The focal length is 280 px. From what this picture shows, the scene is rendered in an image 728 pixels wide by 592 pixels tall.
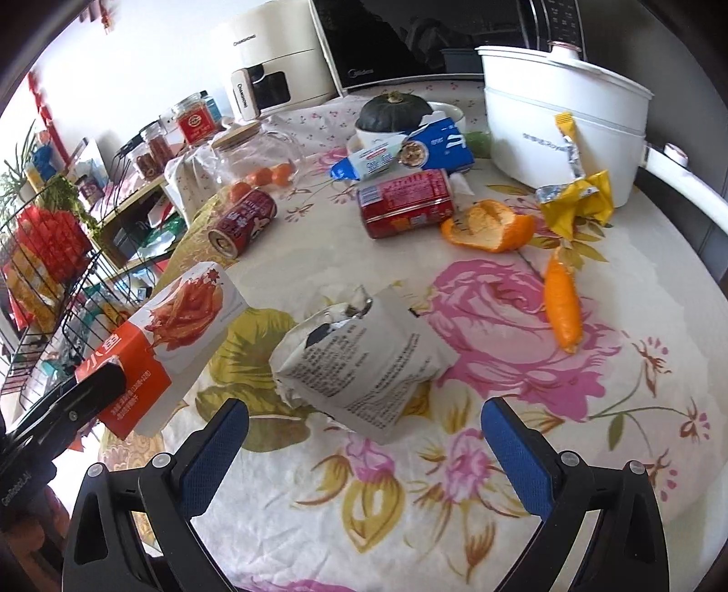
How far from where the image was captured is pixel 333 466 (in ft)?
0.50

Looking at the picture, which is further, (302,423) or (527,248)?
(527,248)

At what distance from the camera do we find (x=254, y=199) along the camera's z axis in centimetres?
30.4

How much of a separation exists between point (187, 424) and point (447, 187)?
301 millimetres

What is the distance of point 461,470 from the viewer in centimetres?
13.5

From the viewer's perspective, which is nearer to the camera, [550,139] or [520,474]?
[520,474]

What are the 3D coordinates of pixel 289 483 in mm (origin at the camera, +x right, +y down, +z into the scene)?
(-48, 103, 150)

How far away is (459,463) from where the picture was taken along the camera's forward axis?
138 mm

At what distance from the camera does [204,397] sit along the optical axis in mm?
202

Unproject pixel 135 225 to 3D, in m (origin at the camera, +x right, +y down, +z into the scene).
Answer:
(-0.808, -0.334, 0.692)

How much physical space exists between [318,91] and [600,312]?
0.60m

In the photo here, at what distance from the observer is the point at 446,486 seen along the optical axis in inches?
5.20

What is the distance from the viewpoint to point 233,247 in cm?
29.3

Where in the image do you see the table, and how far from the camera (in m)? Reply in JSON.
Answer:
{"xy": [455, 524], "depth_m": 0.117}

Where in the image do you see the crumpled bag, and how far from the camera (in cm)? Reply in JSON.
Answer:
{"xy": [364, 360], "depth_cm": 13.9}

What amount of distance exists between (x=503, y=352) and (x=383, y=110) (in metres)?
0.30

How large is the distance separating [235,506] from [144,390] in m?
0.10

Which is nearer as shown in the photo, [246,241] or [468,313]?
[468,313]

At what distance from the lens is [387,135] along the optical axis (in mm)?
272
